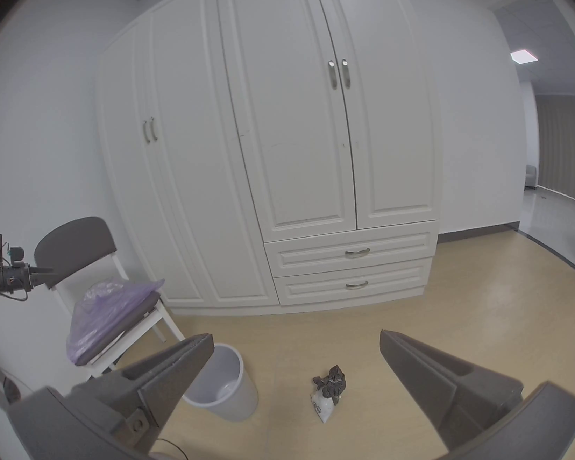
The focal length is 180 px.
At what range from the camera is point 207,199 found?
0.736 metres

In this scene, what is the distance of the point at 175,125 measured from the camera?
2.074ft

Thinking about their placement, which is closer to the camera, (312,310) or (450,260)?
(312,310)

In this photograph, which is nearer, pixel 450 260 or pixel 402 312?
pixel 402 312

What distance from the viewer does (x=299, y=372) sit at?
0.602 metres

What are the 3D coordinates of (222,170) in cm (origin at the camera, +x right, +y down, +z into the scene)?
(-26.0, -23.9, 68.9)

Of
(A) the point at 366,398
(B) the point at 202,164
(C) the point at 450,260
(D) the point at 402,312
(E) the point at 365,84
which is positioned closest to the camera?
(A) the point at 366,398

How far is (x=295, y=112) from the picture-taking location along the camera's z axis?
1.939 ft

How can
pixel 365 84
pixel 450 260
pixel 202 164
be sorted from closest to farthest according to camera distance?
1. pixel 365 84
2. pixel 202 164
3. pixel 450 260

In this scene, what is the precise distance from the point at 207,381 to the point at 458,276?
1486 millimetres

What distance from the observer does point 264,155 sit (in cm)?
65.7

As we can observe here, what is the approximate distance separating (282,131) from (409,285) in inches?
36.71

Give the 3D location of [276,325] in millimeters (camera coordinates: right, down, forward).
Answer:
(-62, 499, 876)

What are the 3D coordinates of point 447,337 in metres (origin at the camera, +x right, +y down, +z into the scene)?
(0.713, 0.464, 0.545)

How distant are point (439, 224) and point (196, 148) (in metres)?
1.088

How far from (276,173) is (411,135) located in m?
0.544

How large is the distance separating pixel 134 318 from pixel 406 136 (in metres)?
1.157

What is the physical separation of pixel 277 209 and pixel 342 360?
0.683 metres

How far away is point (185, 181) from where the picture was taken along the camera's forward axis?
0.715m

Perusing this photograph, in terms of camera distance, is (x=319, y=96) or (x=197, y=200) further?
(x=197, y=200)

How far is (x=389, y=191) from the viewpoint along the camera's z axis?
65.5 cm

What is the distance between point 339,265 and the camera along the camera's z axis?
786mm

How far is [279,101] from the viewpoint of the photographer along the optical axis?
0.580 metres
